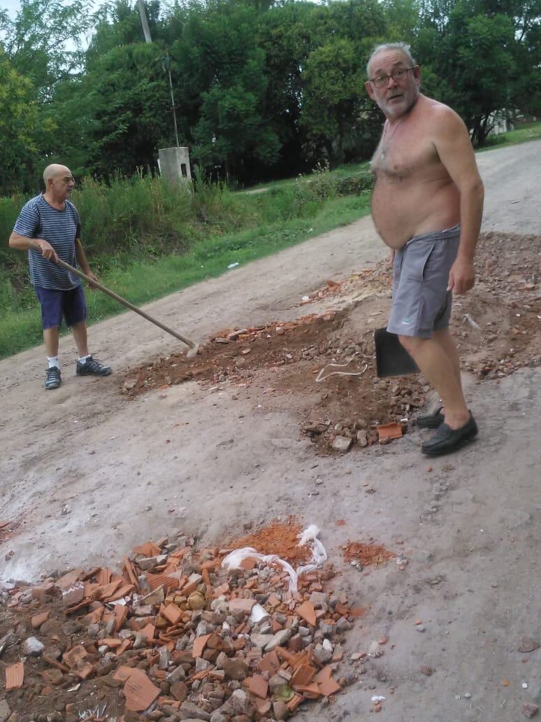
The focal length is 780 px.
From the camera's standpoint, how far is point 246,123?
95.4 ft

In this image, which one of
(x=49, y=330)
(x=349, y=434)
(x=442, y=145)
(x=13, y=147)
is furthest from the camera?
(x=13, y=147)

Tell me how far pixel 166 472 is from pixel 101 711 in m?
1.72

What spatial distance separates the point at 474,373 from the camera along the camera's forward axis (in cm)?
483

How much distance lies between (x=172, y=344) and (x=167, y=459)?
277 centimetres

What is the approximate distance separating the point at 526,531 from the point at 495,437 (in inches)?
33.1

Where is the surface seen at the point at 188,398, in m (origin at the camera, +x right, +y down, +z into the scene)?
(-0.60, 0.28, 5.71)

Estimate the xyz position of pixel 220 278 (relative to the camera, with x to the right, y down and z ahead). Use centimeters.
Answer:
(-67, -111, 1048)

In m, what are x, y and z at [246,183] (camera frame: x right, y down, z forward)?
(-0.98, -7.23, 31.85)

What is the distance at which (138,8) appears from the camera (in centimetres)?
3730

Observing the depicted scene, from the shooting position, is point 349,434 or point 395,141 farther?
point 349,434

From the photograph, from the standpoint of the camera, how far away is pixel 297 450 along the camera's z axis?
4.40 metres

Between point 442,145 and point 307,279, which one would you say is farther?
point 307,279

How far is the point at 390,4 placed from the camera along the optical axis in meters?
38.6

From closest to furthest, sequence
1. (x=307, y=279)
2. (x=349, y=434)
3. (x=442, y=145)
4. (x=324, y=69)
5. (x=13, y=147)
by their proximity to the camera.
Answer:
(x=442, y=145) → (x=349, y=434) → (x=307, y=279) → (x=13, y=147) → (x=324, y=69)

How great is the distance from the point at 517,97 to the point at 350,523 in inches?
1252

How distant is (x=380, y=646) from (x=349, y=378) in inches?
99.0

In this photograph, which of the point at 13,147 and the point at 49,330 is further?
the point at 13,147

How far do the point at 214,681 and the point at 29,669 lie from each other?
0.84m

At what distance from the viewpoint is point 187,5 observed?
120ft

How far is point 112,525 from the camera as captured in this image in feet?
13.4

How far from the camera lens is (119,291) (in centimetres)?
1048

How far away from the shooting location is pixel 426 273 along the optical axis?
365 centimetres
